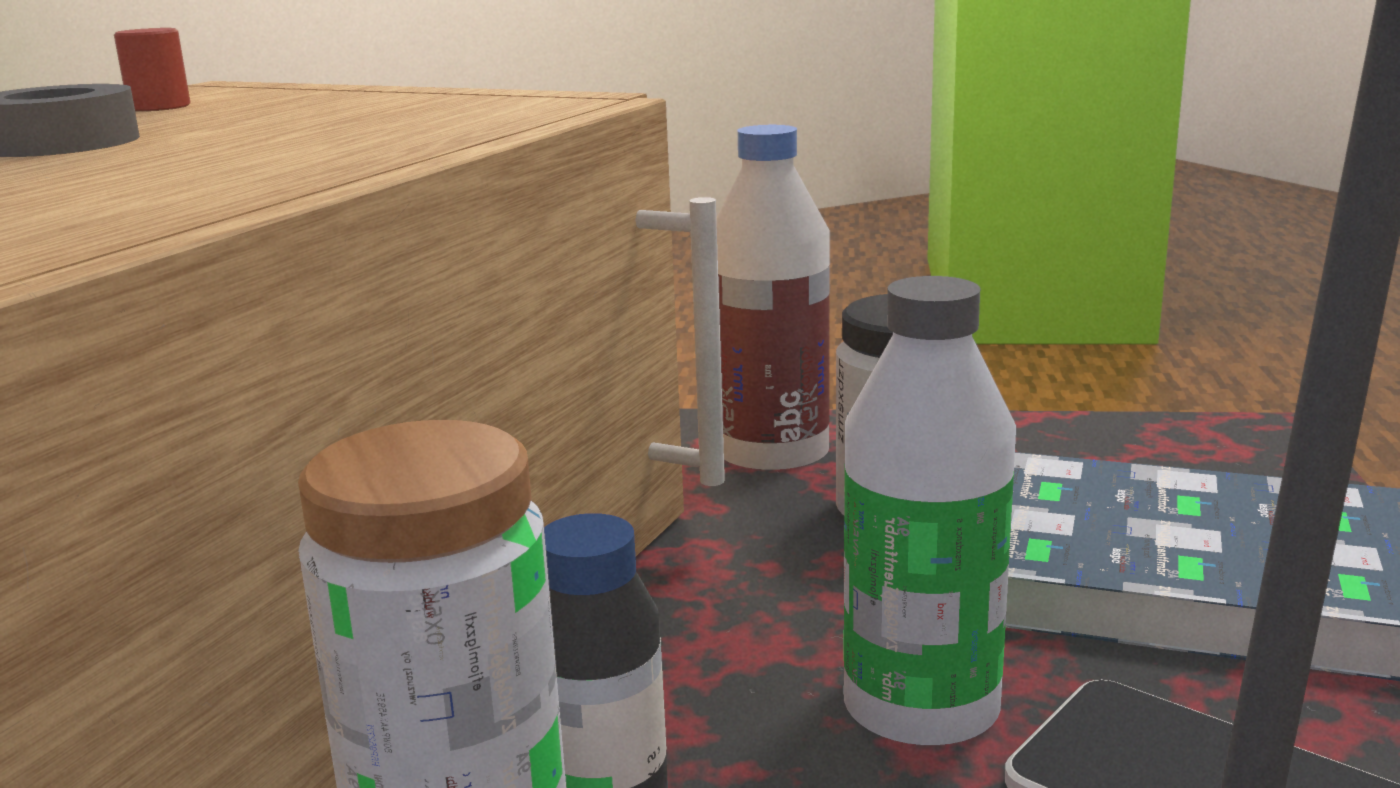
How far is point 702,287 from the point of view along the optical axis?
543 mm

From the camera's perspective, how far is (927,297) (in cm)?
41.4

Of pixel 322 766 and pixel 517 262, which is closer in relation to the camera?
pixel 322 766

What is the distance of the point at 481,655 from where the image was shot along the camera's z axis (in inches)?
12.10

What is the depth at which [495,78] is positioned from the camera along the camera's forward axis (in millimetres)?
3593

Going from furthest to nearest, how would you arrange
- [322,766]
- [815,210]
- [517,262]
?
[815,210] → [517,262] → [322,766]

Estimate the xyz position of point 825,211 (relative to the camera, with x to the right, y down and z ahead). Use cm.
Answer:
(40.0, -58.2, 411.3)

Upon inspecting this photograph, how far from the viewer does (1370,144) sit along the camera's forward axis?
0.24 m

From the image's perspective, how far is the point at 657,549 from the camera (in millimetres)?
599

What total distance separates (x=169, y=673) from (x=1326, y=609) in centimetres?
40.2

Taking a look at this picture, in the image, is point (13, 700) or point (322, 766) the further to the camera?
point (322, 766)

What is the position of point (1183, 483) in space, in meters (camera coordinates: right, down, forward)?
(0.222, 0.041, 0.591)

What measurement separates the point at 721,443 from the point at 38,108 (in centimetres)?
29.8

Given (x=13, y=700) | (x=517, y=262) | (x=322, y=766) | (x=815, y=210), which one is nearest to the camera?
(x=13, y=700)

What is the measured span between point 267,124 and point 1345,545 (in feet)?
1.56

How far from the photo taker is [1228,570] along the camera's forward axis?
0.51m

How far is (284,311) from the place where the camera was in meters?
0.36

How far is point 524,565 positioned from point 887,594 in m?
0.17

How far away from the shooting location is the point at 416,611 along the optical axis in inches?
11.71

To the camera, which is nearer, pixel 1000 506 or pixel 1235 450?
pixel 1000 506

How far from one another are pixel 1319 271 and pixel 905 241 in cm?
108.3

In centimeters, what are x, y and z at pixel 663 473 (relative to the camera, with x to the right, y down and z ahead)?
(-1.7, 3.7, 60.2)

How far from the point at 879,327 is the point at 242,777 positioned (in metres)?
0.32
